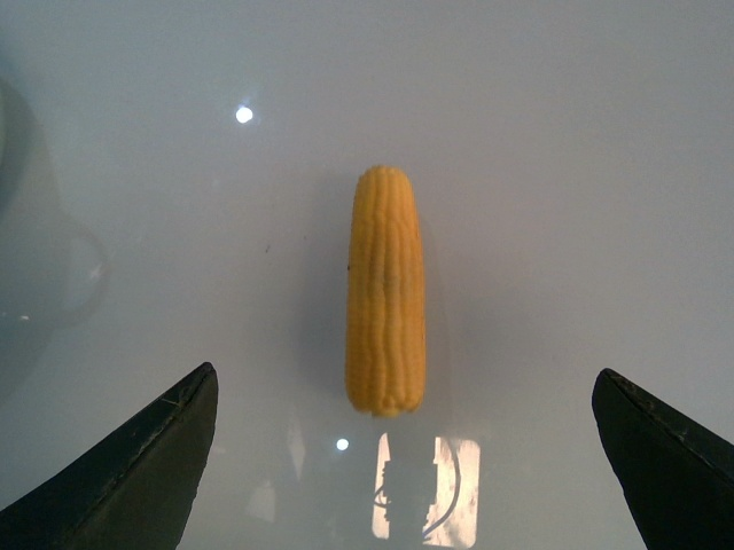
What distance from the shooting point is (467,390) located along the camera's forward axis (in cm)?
30.0

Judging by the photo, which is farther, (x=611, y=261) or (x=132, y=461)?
(x=611, y=261)

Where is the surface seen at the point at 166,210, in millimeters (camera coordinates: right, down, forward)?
(-150, -53, 341)

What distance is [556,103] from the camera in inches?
13.57

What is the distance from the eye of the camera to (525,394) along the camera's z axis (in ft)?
0.978

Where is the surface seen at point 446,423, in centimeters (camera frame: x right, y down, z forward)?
(5.2, 9.3, 29.6)

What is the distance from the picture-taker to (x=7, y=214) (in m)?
0.345

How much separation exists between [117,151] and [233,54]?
121 millimetres

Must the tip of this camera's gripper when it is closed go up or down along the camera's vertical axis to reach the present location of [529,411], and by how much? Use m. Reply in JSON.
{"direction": "down", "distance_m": 0.063}

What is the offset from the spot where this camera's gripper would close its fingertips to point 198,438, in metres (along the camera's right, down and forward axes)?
(-0.041, 0.009, -0.011)

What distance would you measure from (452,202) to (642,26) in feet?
0.697

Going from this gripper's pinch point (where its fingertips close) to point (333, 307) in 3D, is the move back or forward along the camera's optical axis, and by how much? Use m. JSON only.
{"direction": "forward", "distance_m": 0.216}

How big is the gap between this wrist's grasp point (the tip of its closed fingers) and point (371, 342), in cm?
15.7

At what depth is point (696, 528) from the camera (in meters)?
0.072

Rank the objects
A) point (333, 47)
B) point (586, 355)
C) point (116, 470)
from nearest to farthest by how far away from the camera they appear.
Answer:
point (116, 470)
point (586, 355)
point (333, 47)

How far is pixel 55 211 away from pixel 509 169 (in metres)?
0.343

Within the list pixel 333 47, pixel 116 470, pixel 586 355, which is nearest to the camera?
pixel 116 470

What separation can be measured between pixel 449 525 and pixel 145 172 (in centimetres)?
33.1

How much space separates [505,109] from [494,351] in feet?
0.601

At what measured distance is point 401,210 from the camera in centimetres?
28.2

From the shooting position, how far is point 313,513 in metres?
0.290

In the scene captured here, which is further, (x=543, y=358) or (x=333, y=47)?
(x=333, y=47)

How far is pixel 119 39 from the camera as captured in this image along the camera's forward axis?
37.7 centimetres

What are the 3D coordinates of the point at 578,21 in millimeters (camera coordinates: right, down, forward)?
(168, -207, 360)

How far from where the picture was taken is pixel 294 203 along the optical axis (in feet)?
1.104

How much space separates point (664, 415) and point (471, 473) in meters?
0.231
